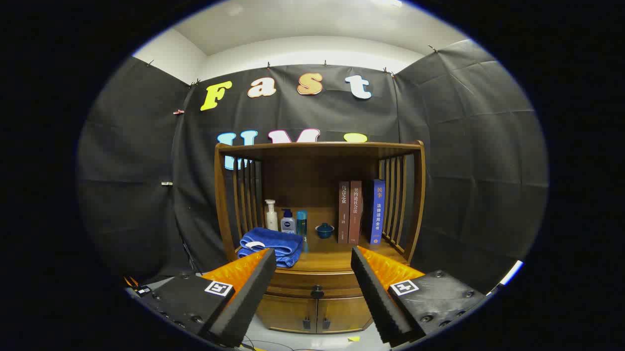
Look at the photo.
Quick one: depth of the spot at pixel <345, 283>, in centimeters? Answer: 35.9 centimeters
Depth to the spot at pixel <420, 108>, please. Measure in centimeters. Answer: 99.7 centimeters
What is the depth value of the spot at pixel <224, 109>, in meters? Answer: 1.102 meters
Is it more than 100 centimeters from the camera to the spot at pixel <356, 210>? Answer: No
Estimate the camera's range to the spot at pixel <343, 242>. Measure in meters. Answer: 0.569 meters
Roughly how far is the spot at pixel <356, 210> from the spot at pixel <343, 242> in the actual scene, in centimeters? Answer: 15.5 centimeters
